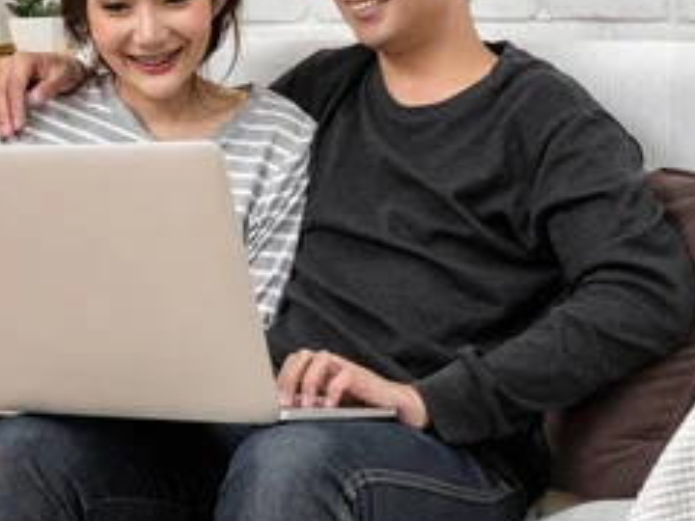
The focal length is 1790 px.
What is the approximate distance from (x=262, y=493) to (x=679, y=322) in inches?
19.6

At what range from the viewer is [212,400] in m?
1.54

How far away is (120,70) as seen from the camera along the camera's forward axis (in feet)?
6.40

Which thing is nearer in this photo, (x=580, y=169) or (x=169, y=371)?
(x=169, y=371)

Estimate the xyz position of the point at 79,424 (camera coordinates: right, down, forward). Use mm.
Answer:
(-251, 153, 1690)

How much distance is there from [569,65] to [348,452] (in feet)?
2.33

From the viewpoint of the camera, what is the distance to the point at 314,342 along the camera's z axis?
1895 millimetres

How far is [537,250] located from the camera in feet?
6.10

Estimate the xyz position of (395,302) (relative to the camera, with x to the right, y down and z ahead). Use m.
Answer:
(0.05, 0.04, 1.86)

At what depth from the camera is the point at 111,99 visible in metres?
2.00

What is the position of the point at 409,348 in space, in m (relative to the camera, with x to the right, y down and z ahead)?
(0.06, 0.09, 1.83)

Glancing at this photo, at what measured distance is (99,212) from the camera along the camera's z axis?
147 centimetres

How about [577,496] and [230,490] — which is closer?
[230,490]

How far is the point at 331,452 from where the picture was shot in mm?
1587

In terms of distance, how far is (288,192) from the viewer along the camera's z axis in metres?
1.99

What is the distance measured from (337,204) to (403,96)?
0.14 metres

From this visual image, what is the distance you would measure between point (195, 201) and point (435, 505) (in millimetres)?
410

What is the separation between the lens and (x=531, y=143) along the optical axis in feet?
6.13

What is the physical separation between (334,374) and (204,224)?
301 millimetres

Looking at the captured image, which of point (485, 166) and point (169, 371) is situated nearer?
point (169, 371)

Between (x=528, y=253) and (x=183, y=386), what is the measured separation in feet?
1.56
